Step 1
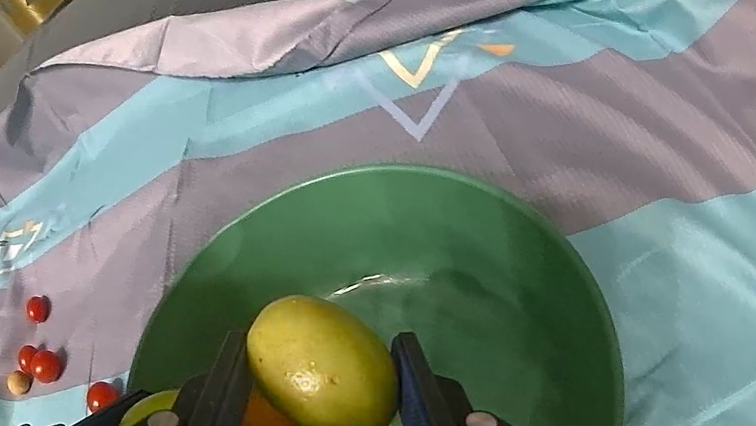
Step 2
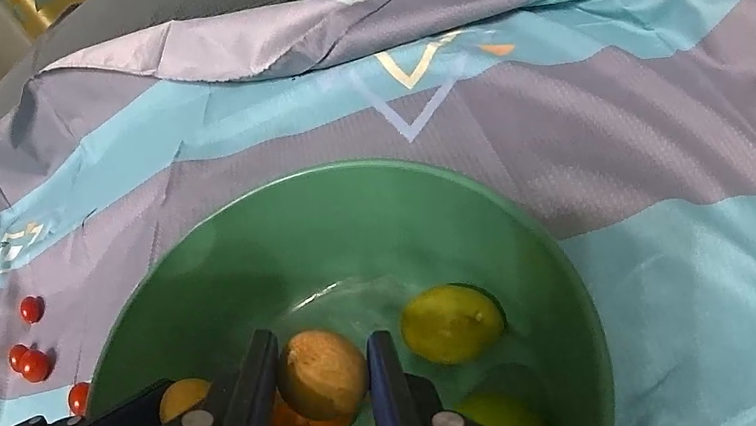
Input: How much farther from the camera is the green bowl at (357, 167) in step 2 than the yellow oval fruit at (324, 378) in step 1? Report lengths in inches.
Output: 3.1 inches
